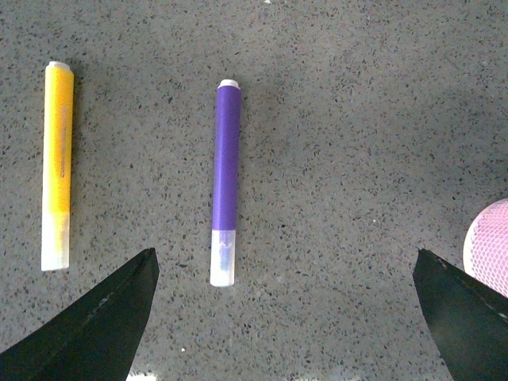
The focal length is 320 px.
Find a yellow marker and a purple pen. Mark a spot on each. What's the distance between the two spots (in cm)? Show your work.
Yellow marker: at (59, 91), depth ≈ 19.8 cm
Purple pen: at (228, 91), depth ≈ 20.4 cm
Offset across the image ≈ 10.6 cm
Depth offset = 20.4 − 19.8 = 0.6 cm
Straight-line distance = √(offset across the image² + depth offset²) = √(10.6² + 0.6²) = 10.6 cm
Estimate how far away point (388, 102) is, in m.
0.220
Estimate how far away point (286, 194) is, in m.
0.213
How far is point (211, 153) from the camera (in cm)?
21.3
